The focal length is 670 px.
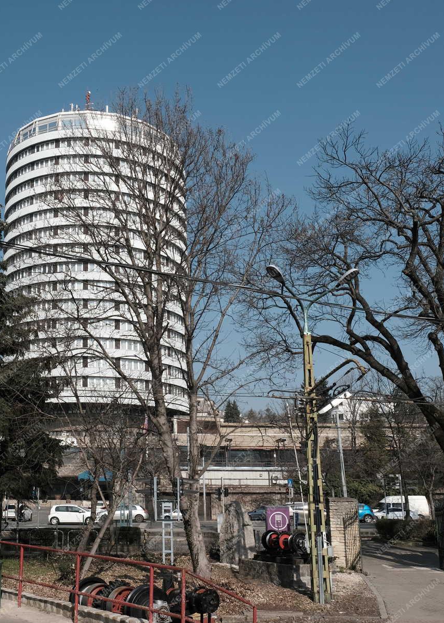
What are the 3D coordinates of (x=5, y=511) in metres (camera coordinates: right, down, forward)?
(-14.16, 13.06, 44.08)

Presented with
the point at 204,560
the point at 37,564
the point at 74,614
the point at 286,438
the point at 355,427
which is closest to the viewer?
the point at 74,614

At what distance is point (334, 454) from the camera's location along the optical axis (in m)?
56.7

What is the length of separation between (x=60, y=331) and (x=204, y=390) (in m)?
7.40

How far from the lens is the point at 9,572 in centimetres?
2038

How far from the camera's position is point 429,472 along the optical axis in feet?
159

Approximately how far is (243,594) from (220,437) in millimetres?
4463

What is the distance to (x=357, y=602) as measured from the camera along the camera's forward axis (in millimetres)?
17245

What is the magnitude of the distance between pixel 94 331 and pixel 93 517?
5102cm

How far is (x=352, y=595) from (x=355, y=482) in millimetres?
43256

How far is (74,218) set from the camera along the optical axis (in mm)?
20529

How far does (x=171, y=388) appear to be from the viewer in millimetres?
62261

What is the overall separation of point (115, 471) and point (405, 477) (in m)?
33.6

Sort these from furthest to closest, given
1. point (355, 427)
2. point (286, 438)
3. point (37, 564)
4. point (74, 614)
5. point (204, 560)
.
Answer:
point (286, 438), point (355, 427), point (37, 564), point (204, 560), point (74, 614)

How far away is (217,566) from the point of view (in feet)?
73.5

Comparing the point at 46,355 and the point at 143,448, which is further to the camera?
the point at 46,355

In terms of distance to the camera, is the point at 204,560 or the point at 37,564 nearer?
the point at 204,560

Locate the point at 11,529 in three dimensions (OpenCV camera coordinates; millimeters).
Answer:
(-9289, 9611, 29678)

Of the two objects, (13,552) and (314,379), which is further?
(13,552)

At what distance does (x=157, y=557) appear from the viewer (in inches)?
995

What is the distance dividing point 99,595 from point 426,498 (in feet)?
145

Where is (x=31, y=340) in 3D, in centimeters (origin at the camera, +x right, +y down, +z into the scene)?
(-677, 102, 2398)

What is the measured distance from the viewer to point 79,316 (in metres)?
20.2
